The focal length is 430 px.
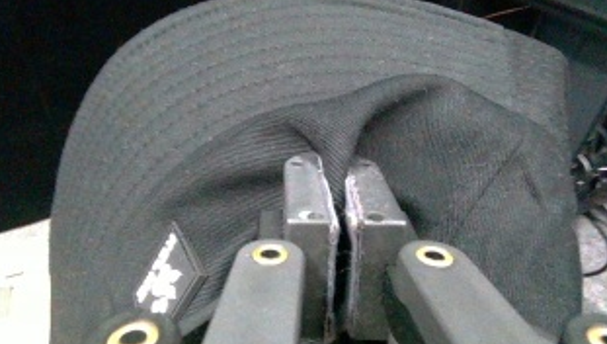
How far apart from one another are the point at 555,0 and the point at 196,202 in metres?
1.186

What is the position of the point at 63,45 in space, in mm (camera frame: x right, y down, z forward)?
(-531, -278, 898)

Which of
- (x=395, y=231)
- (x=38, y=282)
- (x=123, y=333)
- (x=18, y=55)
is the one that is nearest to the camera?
(x=123, y=333)

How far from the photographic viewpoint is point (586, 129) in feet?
3.812

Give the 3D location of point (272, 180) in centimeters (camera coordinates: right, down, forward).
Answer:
(-0.8, 0.2, 11.0)

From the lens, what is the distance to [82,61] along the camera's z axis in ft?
3.086

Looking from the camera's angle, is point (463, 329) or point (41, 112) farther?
point (41, 112)

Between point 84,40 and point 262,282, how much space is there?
1.026 m

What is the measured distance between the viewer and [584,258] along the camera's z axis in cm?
142.7

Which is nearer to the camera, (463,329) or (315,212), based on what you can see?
(463,329)

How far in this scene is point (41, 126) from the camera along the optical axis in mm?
984

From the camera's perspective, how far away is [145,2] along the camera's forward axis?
0.930 meters

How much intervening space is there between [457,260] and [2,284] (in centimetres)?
56.1

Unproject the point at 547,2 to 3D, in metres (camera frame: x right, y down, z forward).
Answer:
(0.592, -0.412, 1.037)

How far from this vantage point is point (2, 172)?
3.285 feet

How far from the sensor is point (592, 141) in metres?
1.411

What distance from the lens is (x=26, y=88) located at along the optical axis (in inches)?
35.97

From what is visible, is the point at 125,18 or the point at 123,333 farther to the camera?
the point at 125,18

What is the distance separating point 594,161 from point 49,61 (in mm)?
1623

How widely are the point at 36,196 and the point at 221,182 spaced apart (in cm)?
119.6

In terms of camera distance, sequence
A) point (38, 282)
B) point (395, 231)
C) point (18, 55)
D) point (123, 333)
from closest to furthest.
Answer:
1. point (123, 333)
2. point (395, 231)
3. point (38, 282)
4. point (18, 55)

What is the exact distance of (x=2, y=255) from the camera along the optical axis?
1.012 m

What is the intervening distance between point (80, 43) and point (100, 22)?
6.6 cm
